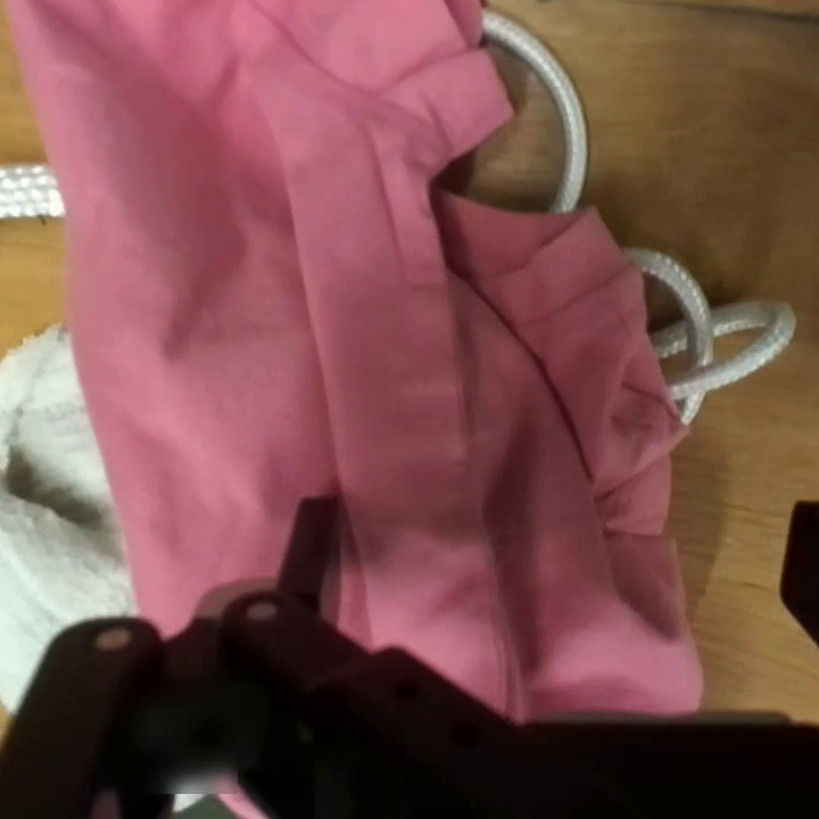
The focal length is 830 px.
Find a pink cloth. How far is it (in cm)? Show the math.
Location: (223, 286)
Endpoints: (86, 405), (642, 299)
Apparent span = sqrt((642 - 86)**2 + (405 - 299)**2) = 566 px
Physical span ~ 12.5 cm
Depth = focal length * physical span / apparent span = 830 * 12.5 / 566 = 18.3 cm
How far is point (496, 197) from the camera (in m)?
0.216
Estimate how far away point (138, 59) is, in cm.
19.8
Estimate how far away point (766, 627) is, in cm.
24.7
